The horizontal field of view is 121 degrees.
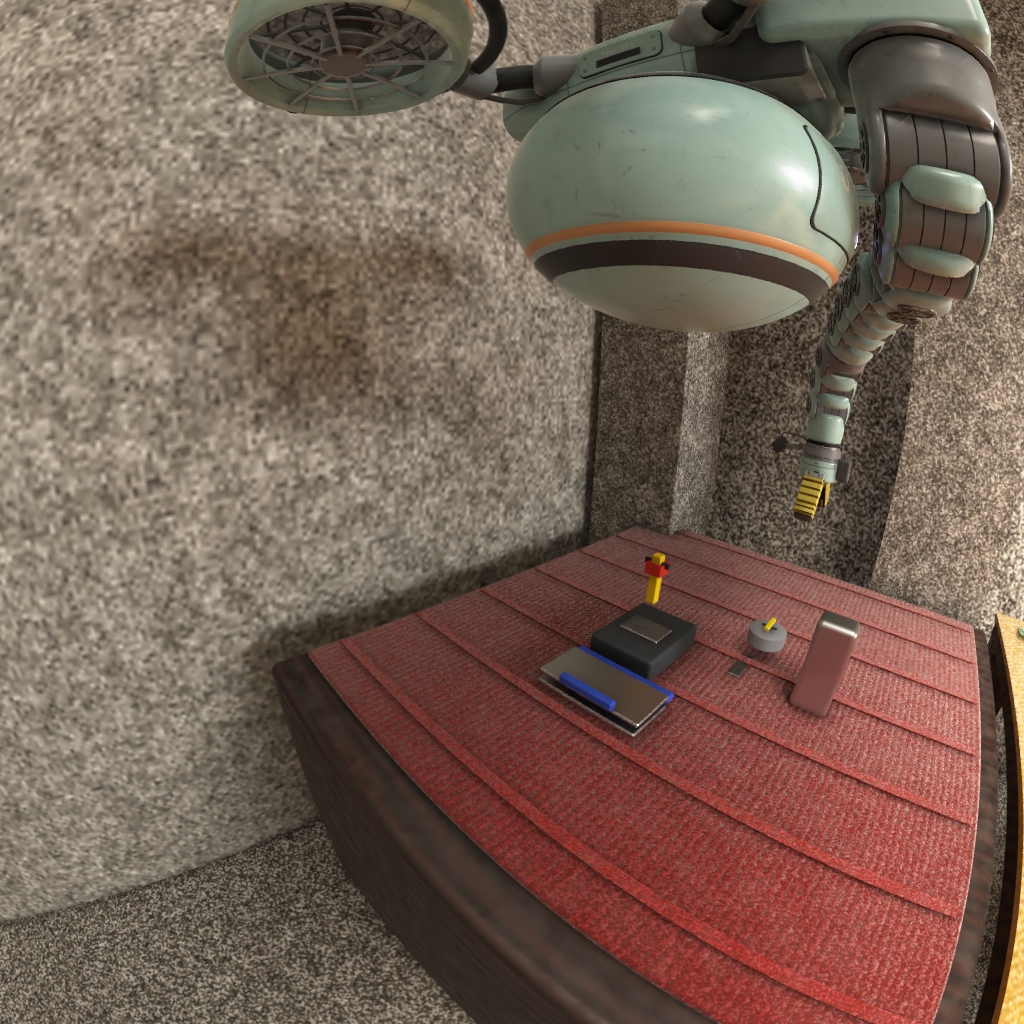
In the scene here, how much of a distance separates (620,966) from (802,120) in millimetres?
786

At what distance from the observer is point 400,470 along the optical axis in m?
1.179

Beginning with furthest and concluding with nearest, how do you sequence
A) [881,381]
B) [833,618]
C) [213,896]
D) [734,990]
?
[881,381] > [213,896] > [833,618] > [734,990]

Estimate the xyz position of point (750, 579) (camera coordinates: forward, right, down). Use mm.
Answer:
(1180, 640, 181)

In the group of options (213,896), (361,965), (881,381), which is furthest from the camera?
(881,381)

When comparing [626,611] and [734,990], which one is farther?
[626,611]

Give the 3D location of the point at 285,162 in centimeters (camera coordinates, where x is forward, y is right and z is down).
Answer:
(75.1, -47.6, -73.5)

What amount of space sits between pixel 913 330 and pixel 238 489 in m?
2.126

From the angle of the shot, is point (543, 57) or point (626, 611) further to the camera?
point (626, 611)

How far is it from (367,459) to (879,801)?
1.219m

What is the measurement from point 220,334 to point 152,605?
58.0cm

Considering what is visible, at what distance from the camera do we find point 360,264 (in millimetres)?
951

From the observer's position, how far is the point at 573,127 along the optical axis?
0.266 meters

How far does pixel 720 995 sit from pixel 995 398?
4.598ft

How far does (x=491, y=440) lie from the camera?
1359 millimetres

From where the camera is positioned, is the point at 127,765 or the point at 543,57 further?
the point at 127,765

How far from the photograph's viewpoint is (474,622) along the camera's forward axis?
0.995 metres

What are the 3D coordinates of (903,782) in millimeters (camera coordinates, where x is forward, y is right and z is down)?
(492, 610, 422)

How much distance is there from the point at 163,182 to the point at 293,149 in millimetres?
288

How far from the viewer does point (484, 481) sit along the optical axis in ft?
4.530

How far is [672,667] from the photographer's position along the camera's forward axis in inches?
33.26

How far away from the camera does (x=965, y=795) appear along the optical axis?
0.423 meters

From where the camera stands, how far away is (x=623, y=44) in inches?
11.88
